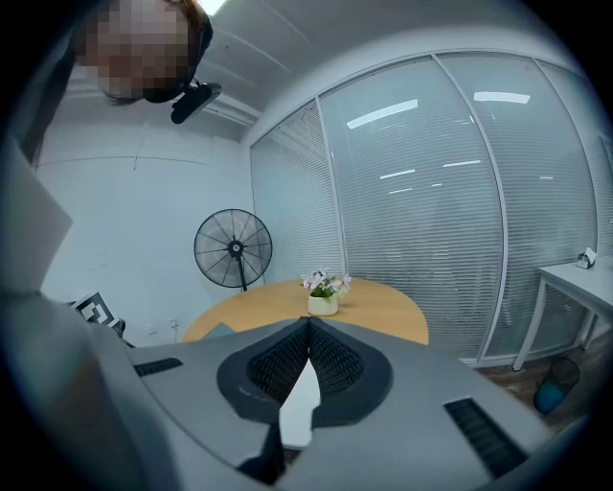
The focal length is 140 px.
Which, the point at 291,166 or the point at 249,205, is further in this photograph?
the point at 249,205

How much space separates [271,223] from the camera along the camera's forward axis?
152.7cm

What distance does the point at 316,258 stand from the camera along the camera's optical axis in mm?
1237

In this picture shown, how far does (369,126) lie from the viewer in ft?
2.732

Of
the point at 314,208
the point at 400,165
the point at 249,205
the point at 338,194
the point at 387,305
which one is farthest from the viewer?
the point at 249,205

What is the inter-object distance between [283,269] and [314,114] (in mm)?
1556

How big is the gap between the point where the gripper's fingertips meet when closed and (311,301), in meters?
0.471

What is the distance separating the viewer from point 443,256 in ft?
2.244

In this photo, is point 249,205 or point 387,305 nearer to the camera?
point 387,305

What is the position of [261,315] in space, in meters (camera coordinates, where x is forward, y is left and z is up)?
(0.576, 0.213, -0.306)

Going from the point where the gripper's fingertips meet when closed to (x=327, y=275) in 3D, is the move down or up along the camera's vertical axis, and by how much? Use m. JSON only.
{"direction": "down", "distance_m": 0.068}

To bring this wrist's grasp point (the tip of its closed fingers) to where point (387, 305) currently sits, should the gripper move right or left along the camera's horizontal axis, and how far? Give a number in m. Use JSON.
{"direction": "right", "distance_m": 0.329}

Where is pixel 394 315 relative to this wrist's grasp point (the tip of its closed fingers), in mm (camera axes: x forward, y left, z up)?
(348, -315, -204)

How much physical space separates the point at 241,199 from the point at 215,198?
0.347m

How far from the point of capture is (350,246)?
1.050m

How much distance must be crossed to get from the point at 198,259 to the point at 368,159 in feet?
5.139

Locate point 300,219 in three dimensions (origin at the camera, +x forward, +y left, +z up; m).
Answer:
(1.290, 0.087, 0.232)

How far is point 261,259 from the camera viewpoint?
143.1 cm

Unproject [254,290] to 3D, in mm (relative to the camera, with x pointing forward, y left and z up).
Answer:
(922, 377, -308)

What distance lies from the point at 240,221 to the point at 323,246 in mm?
847

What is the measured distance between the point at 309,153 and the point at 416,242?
1.090 metres

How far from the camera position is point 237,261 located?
4.468 ft

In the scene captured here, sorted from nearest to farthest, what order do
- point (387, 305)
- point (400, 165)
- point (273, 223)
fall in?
point (387, 305) → point (400, 165) → point (273, 223)

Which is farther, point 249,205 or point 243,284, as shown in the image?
point 249,205

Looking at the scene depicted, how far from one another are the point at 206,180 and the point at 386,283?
2094 mm

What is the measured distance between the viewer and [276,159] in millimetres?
1392

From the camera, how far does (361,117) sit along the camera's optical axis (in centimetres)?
84.7
